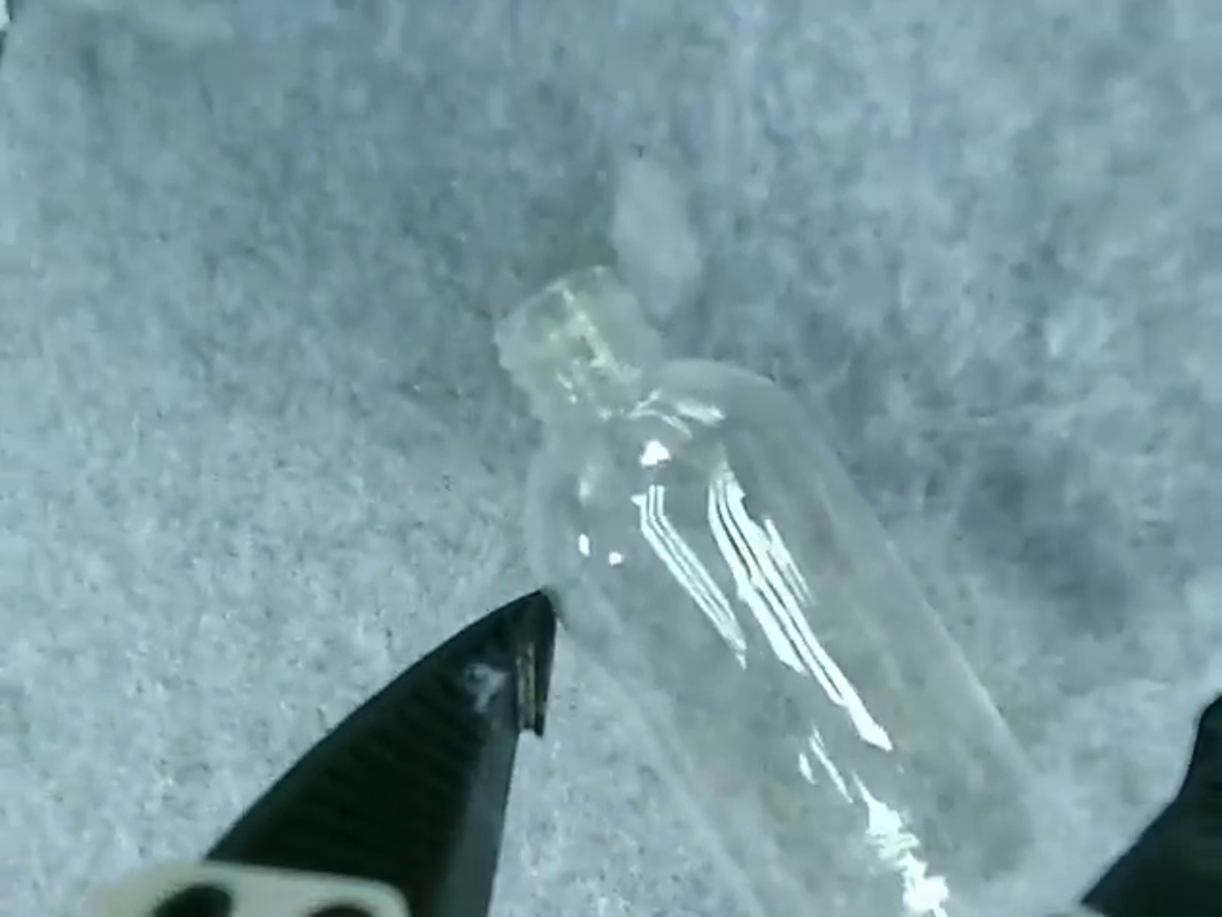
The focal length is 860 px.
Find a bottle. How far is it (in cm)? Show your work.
Pixel: (715, 562)
Edges: (622, 693), (879, 525)
Apparent size = √((879 - 622)² + (693 - 525)²) = 307 px
True size ≈ 4.9 cm
Distance = focal length · true size / apparent size = 860 · 4.9 / 307 = 13.7 cm
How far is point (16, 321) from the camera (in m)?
0.162
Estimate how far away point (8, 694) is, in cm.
18.5
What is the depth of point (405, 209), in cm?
13.6
